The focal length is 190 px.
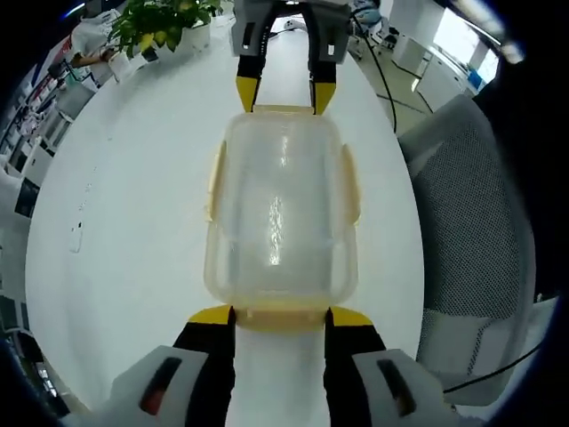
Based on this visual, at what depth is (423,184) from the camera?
9.96 inches

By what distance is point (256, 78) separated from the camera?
133 millimetres

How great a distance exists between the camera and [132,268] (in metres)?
0.19

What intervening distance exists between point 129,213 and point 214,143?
171 millimetres

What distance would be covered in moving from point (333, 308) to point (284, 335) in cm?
10.7

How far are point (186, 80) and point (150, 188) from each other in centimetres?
31.8

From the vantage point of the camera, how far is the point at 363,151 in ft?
0.84

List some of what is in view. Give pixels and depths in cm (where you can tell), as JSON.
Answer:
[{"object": "potted plant", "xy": [164, 20]}, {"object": "clear plastic food container", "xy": [281, 213]}, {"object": "grey mesh chair", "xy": [476, 231]}, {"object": "yellow side latch", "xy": [216, 181]}, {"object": "white table", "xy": [133, 222], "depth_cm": 21.2}]

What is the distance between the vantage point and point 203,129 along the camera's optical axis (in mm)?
264

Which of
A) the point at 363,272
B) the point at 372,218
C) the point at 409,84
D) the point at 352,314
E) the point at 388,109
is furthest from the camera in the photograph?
the point at 409,84

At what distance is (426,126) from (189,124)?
0.41 meters

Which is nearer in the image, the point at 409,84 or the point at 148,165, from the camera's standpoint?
the point at 148,165

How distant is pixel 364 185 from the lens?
0.781ft

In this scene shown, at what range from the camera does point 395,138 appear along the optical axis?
275 mm

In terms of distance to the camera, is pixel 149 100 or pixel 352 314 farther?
pixel 149 100

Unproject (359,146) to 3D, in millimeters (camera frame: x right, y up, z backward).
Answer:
(121, 115, -261)

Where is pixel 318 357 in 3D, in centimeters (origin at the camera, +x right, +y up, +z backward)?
(4.1, -15.4, -16.9)

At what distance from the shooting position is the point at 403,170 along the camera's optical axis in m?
0.25
